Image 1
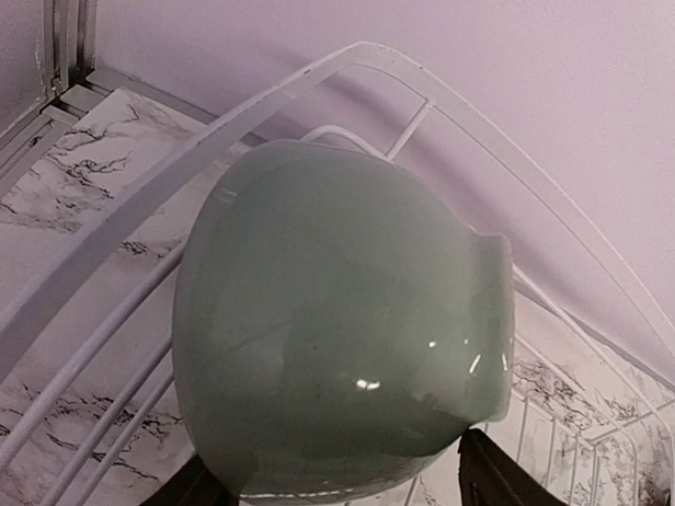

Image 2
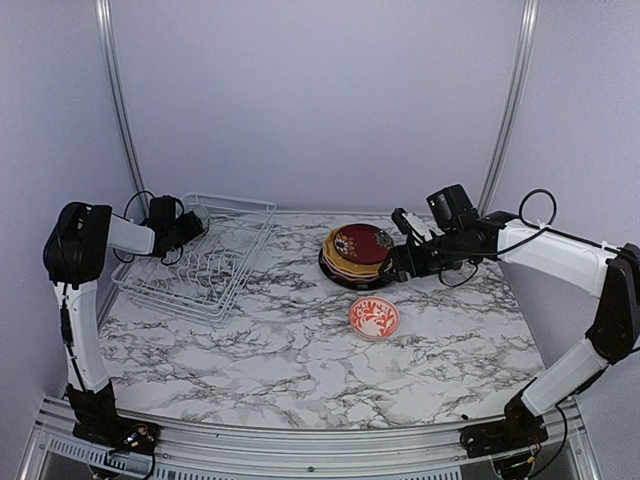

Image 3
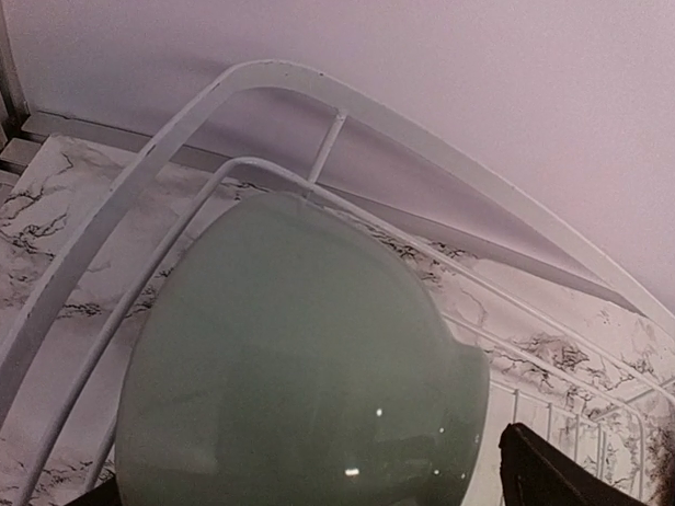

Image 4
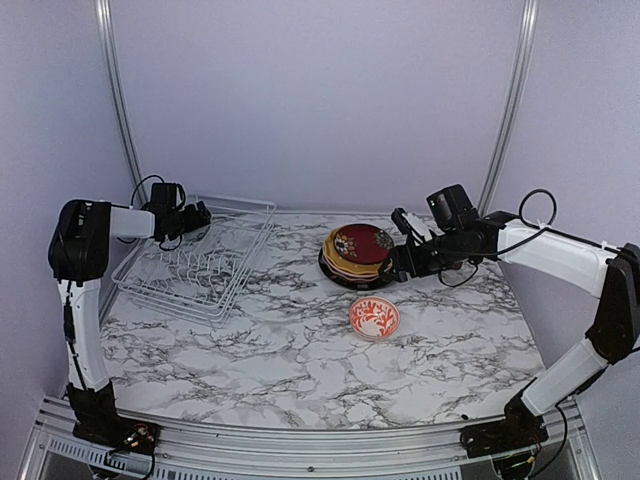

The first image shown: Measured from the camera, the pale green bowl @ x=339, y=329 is 2.7 inches away.
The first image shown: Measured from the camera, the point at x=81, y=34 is 7.7 inches away.
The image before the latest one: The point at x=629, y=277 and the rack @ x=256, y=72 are 6.1 inches apart.
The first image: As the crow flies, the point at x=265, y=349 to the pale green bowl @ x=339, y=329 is 0.6 inches.
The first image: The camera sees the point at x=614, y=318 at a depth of 12.5 inches.
